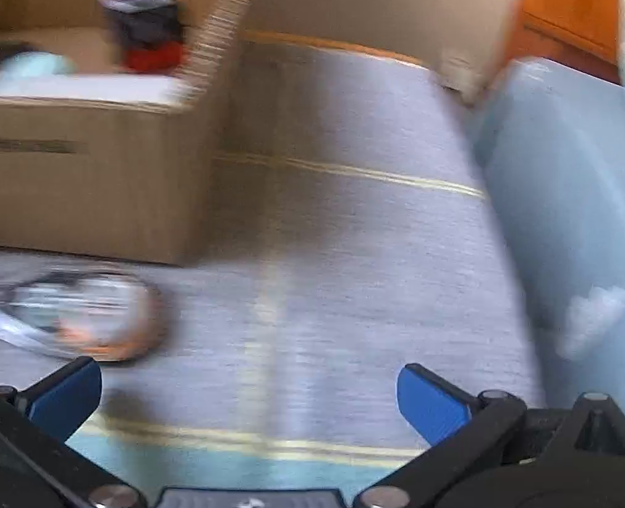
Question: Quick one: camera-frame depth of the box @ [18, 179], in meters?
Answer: 0.137 m

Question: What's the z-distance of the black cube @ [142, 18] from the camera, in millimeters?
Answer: 230 mm

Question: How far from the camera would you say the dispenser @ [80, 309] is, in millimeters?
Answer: 148 mm

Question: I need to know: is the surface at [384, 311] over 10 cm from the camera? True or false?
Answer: true

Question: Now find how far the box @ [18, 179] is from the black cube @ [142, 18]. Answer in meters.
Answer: 0.145 m

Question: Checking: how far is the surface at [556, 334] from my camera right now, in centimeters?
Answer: 59.5 cm

